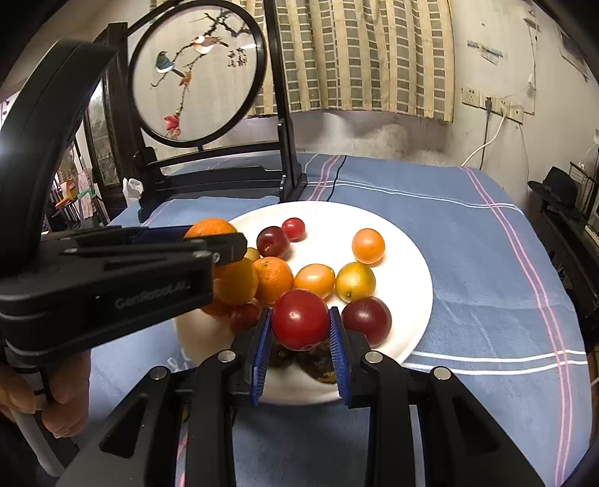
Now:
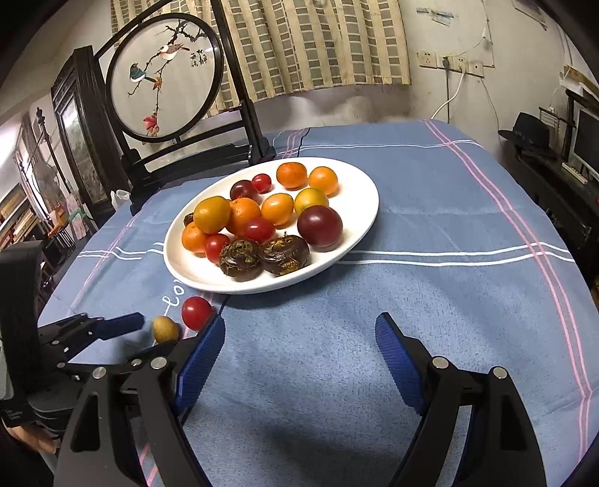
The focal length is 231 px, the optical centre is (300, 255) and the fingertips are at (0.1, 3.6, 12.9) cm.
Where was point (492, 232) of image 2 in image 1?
[526, 334]
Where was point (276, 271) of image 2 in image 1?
[314, 374]
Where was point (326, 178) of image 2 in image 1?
[373, 246]
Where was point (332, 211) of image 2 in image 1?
[382, 306]
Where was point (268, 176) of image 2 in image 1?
[302, 222]
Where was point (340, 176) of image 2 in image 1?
[385, 241]
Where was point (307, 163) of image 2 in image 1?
[347, 210]
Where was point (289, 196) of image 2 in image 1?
[331, 270]
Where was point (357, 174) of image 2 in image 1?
[405, 241]
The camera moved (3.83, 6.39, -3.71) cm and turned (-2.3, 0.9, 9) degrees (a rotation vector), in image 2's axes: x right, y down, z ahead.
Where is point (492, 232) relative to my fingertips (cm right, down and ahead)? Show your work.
Same point in image 1: (526, 334)
Lens distortion: too large to triangulate
Depth by eye ≈ 18.5 cm
Right of the camera ≈ 20.6 cm
Down from the camera ≈ -2.4 cm
From the fingertips = (right, down, depth) − fingertips = (20.6, -2.4, 18.5) − (0.1, 3.6, 12.9) = (20.5, -6.0, 5.6) cm
Between the fingers? no
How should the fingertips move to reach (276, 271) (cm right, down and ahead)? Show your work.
Same point in image 1: (314, 374)
Lens distortion: too large to triangulate
Depth by eye ≈ 18.7 cm
Right of the camera = (x − centre x) × depth / focal length = (276 − 300) × 18.7 / 231 = -1.9 cm
Down from the camera = (y − centre y) × depth / focal length = (271 − 255) × 18.7 / 231 = 1.3 cm
From the fingertips = (right, down, depth) − fingertips = (-1.9, 1.3, 18.7) − (0.1, 3.6, 12.9) = (-2.0, -2.3, 5.8) cm
Between the fingers? no
